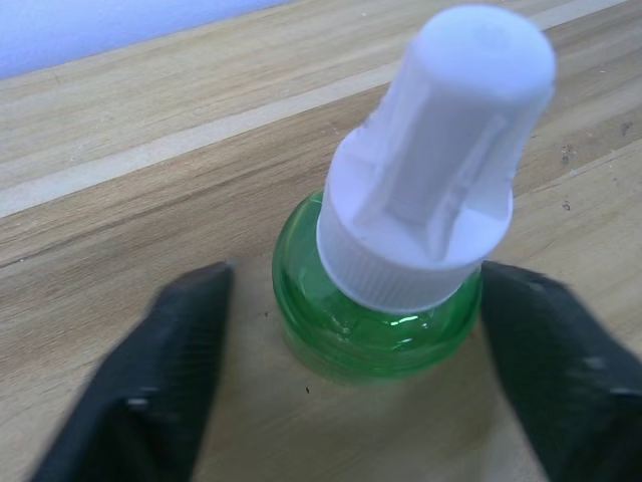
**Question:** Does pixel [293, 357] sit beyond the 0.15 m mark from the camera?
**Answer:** No.

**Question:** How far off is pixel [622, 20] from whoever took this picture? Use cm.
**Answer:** 16.7 cm.

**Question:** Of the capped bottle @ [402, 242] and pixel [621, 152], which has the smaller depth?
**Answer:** The capped bottle @ [402, 242].

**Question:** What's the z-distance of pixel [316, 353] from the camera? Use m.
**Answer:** 0.087 m.

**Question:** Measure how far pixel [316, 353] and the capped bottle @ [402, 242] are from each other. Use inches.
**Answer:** 1.6 in.

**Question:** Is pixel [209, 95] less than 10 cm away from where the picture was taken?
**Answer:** No.

